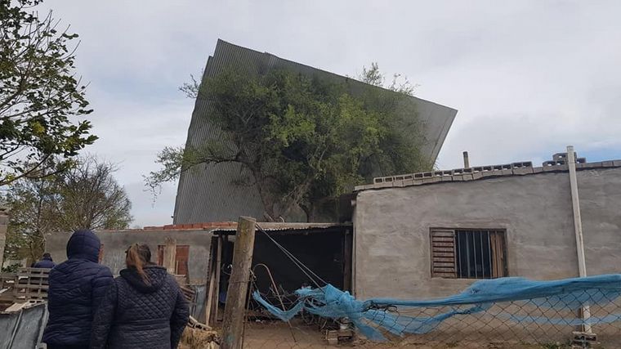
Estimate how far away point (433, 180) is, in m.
9.188
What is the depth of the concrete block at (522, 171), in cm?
889.8
